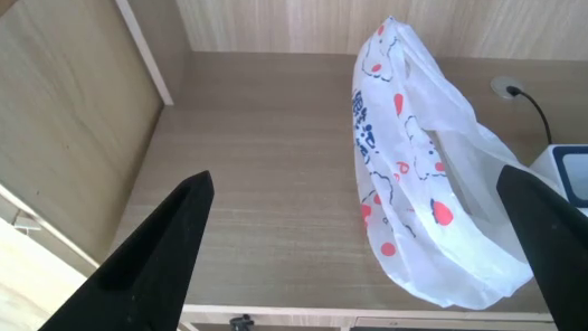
Measure the width of the bag from the image. (in cm) Answer in JSON.
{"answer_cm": 21.4}
Tell me how far into the scene the bag sits, measured from the camera. (in cm) Answer in JSON.
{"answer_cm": 39.5}
